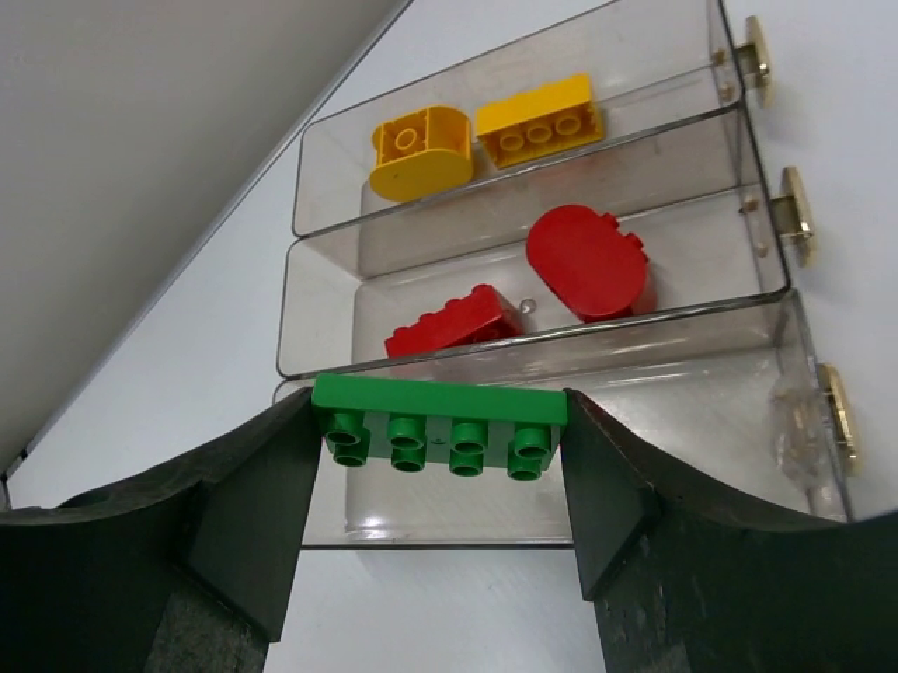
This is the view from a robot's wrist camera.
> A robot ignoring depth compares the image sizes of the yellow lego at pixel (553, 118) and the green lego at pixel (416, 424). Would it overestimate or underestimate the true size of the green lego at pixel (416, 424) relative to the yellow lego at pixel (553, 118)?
overestimate
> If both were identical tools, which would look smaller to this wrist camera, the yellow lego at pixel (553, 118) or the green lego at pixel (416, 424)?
the yellow lego
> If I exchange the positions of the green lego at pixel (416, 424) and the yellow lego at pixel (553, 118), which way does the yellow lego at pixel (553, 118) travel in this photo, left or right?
left
